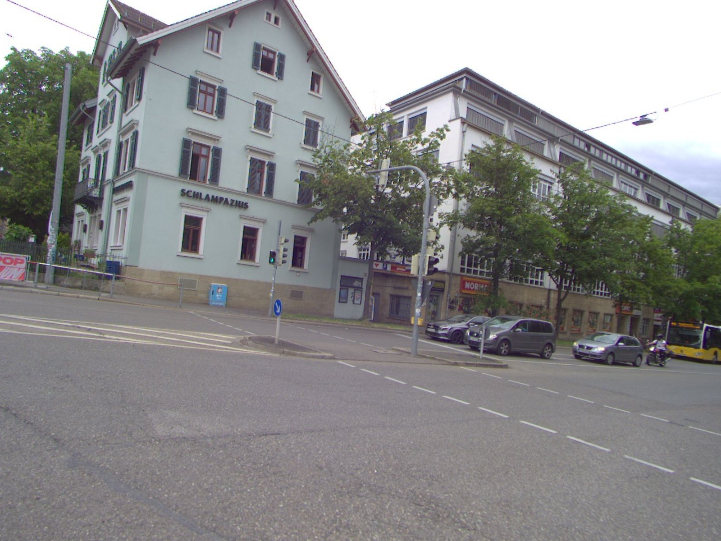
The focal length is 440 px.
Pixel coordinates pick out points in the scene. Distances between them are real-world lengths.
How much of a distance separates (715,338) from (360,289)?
3373 cm

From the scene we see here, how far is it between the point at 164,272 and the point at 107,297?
3.40 m

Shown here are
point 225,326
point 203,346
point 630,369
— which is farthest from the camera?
point 630,369

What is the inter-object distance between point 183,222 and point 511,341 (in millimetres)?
15932

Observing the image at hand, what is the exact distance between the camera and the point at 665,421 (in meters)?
8.87

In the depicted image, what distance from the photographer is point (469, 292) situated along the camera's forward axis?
1336 inches

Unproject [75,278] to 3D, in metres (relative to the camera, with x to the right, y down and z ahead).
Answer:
(-12.52, 0.36, 18.87)

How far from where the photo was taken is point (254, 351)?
958 centimetres

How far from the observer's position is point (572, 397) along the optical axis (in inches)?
396

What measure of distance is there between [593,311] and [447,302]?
20904mm

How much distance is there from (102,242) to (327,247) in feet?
40.9

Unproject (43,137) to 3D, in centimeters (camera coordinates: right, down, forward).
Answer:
(-2588, -1049, 3529)

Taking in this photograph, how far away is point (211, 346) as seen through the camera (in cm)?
928

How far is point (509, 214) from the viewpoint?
2792 cm

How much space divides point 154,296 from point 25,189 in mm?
19046

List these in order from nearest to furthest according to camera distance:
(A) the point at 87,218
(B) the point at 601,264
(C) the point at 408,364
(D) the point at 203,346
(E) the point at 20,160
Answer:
(D) the point at 203,346 → (C) the point at 408,364 → (A) the point at 87,218 → (B) the point at 601,264 → (E) the point at 20,160

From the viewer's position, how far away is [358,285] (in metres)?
28.0

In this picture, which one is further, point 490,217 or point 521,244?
point 490,217

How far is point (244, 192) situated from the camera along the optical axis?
2324 centimetres

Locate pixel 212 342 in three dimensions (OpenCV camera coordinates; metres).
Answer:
(-3.40, 1.59, 10.02)

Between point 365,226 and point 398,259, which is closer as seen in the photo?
point 365,226

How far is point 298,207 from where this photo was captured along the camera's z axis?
82.7ft

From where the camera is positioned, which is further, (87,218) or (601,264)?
(601,264)
